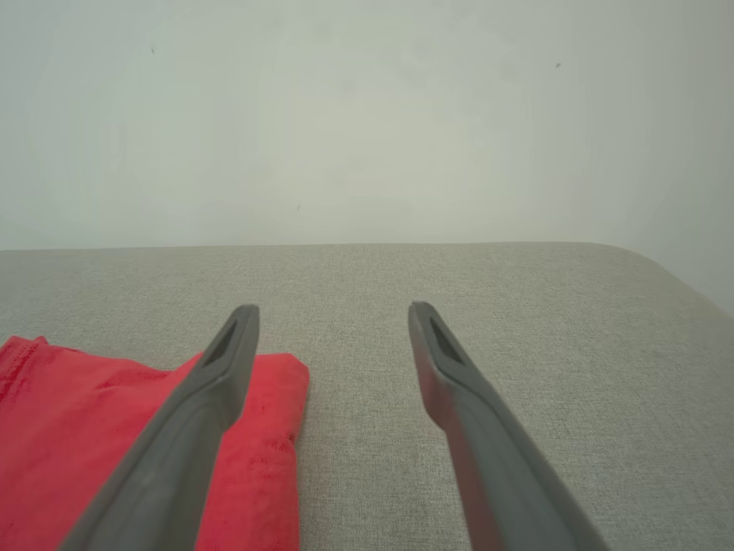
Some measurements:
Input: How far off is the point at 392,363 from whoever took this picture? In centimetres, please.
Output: 27.2 cm
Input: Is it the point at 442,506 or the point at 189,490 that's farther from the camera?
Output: the point at 442,506
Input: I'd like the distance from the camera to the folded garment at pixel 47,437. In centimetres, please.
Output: 17.7 cm
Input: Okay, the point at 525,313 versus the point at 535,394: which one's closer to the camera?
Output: the point at 535,394
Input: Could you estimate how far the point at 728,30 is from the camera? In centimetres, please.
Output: 51.2 cm
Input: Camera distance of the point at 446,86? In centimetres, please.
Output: 55.2 cm
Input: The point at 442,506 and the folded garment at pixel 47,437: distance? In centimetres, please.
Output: 21.2 cm
